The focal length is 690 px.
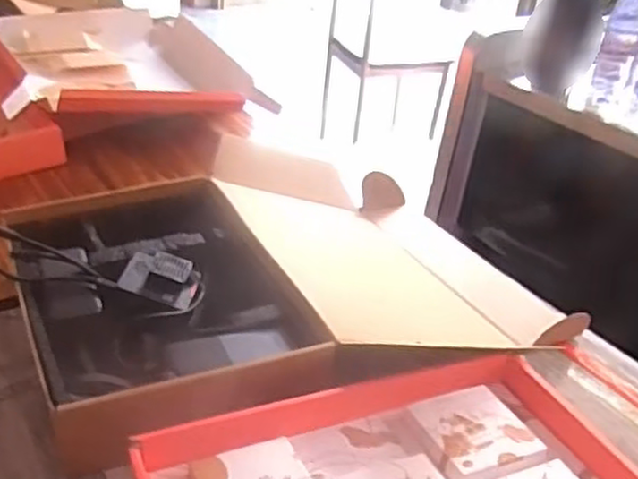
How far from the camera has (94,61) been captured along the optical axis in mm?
1346

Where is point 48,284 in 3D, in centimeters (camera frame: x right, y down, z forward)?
(-29.7, 4.9, 72.4)

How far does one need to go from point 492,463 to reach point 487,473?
0.01m

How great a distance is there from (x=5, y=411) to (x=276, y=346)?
278 mm

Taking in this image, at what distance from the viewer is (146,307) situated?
2.236 feet

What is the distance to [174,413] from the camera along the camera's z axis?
588 millimetres

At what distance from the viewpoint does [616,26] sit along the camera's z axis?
48.88 inches

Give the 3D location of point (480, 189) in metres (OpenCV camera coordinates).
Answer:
(0.566, -0.165, 2.608)

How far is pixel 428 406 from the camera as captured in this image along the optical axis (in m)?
0.61

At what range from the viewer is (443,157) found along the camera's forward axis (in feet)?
4.85

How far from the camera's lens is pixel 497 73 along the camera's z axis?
4.450ft

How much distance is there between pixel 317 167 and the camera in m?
1.05

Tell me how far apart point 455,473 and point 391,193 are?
57.5 centimetres

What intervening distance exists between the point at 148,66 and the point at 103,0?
0.68 m

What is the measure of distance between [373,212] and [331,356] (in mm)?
452

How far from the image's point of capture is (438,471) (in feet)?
1.83

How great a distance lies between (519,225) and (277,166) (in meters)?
1.73

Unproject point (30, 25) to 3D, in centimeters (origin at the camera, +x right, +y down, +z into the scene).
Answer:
(-59.6, -43.4, 141.7)
